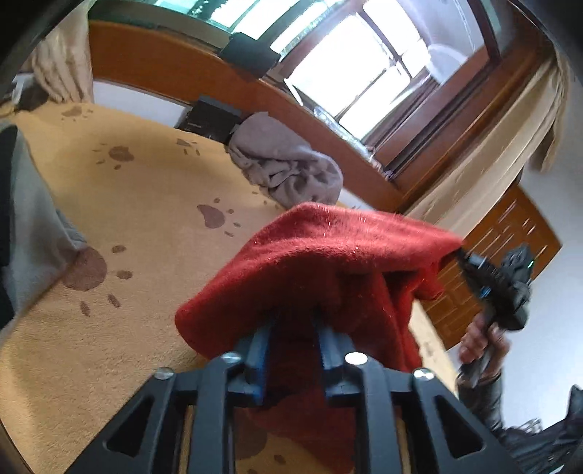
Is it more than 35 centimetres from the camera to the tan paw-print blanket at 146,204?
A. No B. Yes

A. No

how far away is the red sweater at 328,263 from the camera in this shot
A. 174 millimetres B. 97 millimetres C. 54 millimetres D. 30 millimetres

B. 97 millimetres

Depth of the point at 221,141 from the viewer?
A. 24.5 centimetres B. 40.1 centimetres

B. 40.1 centimetres

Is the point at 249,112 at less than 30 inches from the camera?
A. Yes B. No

A. Yes

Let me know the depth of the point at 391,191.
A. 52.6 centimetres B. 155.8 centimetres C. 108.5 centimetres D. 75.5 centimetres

D. 75.5 centimetres

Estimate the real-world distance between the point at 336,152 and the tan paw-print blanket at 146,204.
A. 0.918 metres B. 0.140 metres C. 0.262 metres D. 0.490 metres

D. 0.490 metres

